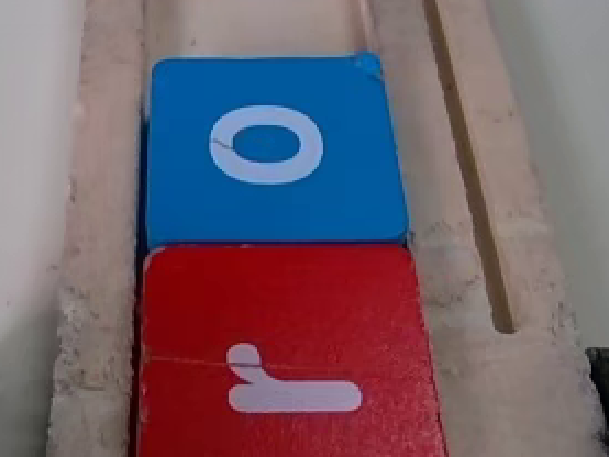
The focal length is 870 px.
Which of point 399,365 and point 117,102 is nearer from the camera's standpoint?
point 399,365

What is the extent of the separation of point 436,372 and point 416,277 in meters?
0.011

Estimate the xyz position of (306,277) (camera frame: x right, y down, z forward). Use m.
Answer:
(0.000, 0.006, 0.099)

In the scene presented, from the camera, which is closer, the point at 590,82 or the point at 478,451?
the point at 478,451

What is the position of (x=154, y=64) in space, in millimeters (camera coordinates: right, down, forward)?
(-22, -24, 127)

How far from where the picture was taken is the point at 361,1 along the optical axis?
0.139 m

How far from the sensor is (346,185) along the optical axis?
108mm

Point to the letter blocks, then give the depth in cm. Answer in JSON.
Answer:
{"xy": [282, 302], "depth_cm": 9.7}

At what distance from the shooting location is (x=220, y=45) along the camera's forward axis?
13.1 centimetres

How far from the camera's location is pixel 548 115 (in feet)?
0.445

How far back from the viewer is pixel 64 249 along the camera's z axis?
10.4 centimetres

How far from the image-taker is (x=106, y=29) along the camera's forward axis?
127 millimetres

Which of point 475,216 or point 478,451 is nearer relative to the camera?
point 478,451

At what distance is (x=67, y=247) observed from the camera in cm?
10.4

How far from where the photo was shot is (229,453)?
0.085 meters

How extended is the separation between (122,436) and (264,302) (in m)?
0.022

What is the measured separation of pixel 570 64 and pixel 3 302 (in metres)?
0.094
